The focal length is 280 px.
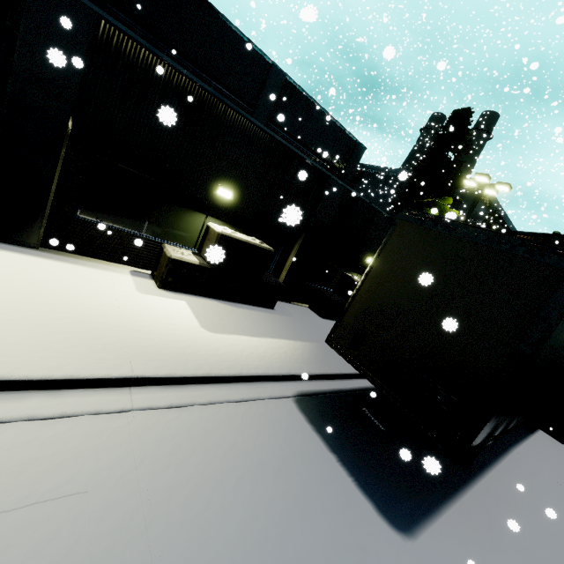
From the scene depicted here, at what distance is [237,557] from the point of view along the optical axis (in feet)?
9.27

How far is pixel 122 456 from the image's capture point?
324 cm

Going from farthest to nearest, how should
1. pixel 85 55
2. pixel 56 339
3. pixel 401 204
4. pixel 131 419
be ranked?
pixel 401 204 > pixel 85 55 > pixel 56 339 > pixel 131 419

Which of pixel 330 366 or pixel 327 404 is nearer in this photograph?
pixel 327 404

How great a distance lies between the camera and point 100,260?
7324 mm

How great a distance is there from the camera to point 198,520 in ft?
9.75

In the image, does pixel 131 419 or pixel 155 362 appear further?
pixel 155 362

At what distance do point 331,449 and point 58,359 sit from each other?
4.40 m

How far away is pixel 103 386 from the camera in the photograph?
3.90 meters

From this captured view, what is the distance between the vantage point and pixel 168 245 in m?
7.78

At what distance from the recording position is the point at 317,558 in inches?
124

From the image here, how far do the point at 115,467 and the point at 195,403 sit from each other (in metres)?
1.40

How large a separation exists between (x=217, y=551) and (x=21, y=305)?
4.48 m

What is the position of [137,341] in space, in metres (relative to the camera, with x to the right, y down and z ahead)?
(-2.49, 1.03, 4.87)

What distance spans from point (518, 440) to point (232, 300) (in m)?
10.8

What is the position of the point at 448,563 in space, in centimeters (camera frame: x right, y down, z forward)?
(224, 379, 380)

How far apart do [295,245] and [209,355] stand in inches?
242

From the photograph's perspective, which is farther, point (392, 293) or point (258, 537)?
point (392, 293)

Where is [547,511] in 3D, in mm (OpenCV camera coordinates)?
(4262, 3682, 4523)

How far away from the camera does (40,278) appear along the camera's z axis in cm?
534

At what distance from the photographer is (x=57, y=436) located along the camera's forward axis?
3131 millimetres

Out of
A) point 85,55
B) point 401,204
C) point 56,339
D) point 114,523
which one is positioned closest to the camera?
point 114,523

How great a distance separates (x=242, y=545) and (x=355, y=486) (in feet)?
6.95
